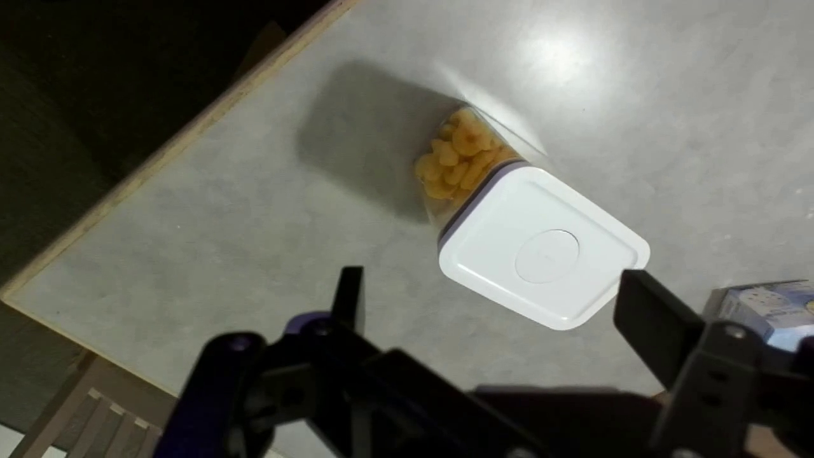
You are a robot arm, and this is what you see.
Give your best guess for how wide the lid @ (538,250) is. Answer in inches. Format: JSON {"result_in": 4.2}
